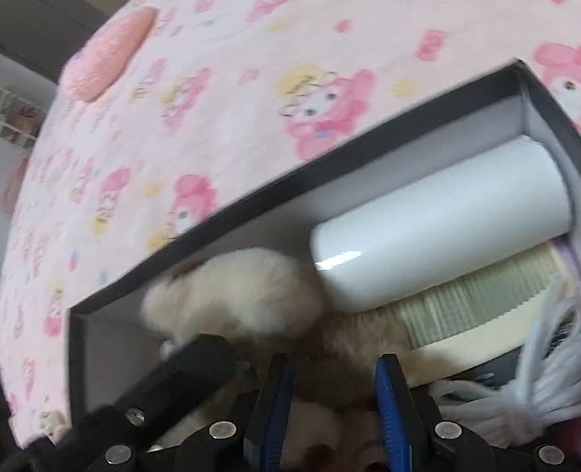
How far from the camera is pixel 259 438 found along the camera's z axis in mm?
71

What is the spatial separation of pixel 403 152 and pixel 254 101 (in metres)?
0.22

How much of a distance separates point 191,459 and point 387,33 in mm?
300

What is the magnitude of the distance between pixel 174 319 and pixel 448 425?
0.353ft

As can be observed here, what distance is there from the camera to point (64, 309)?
0.44m

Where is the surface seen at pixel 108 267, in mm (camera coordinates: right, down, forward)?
(-217, 32, 377)

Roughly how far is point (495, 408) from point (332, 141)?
0.20 meters

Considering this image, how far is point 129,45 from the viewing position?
0.60 metres

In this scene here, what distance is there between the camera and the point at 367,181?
131 mm

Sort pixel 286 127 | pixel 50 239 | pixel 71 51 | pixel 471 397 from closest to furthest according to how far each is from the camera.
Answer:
pixel 471 397
pixel 286 127
pixel 50 239
pixel 71 51

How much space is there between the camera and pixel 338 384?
0.12m

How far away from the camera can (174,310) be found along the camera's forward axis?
0.446ft

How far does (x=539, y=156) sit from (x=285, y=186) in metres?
0.10

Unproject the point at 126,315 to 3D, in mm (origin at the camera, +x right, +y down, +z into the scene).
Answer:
(-112, 51, 215)

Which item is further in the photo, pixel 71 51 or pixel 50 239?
pixel 71 51

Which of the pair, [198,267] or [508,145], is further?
[198,267]

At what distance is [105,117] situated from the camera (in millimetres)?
562

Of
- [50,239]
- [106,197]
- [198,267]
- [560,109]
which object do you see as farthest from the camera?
[50,239]

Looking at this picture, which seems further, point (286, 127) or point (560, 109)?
point (286, 127)

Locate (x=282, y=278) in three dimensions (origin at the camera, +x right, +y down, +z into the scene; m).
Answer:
(-0.003, 0.015, 0.124)

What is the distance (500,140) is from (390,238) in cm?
5.8

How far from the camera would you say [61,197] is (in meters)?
0.58

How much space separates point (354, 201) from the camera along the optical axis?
0.14 m
